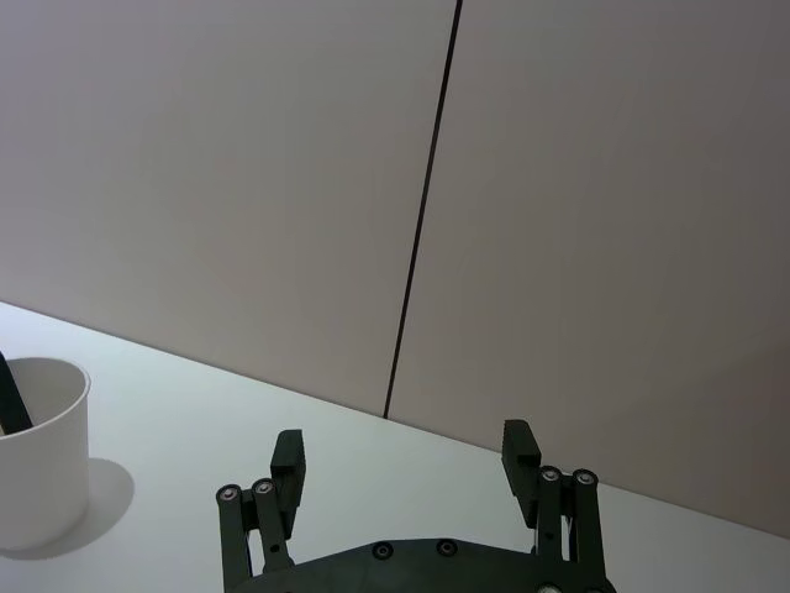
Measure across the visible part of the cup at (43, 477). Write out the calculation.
Real span ≈ 13.9 cm
Endpoints: (43, 543), (45, 359)
Apparent span = √((45 − 43)² + (543 − 359)²) = 184 px
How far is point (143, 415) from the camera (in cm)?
49.3
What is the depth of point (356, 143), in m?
0.467
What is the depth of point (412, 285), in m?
0.509
